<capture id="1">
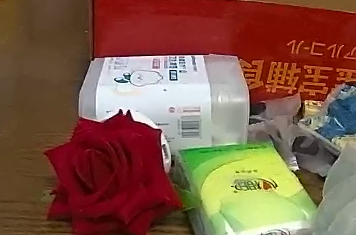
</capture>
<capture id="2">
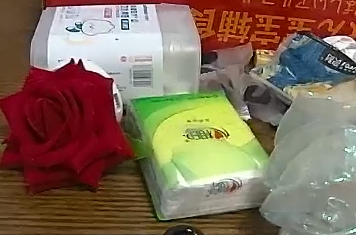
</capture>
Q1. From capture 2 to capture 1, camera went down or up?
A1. up

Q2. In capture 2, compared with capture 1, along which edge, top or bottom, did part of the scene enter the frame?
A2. bottom

